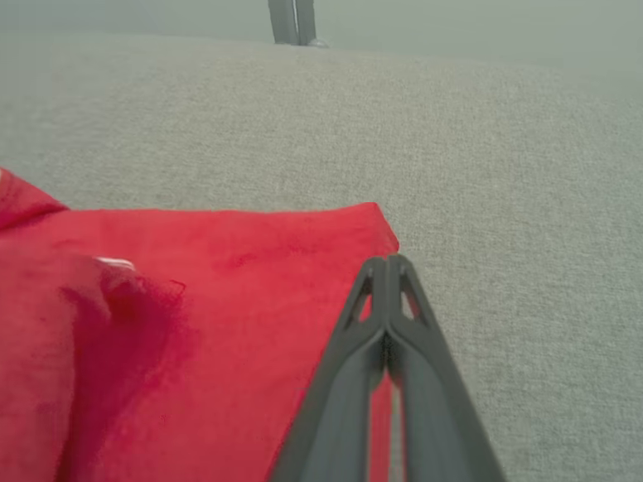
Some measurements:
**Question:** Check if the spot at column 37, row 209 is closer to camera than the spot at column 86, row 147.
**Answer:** yes

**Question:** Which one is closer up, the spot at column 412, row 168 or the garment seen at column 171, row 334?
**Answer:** garment seen at column 171, row 334

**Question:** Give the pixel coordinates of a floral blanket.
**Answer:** floral blanket not found

